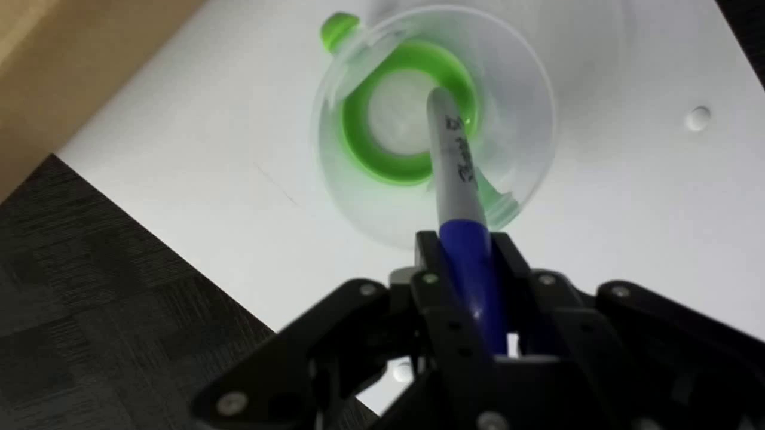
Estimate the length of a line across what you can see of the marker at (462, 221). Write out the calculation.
Actual span ≈ 1.8 cm
Opposite edges: (440, 226), (484, 218)
Span in the image = √((484 − 440)² + (226 − 218)²) = 45 px
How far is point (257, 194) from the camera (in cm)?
23.1
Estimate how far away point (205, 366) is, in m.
0.95
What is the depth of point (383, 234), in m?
0.24
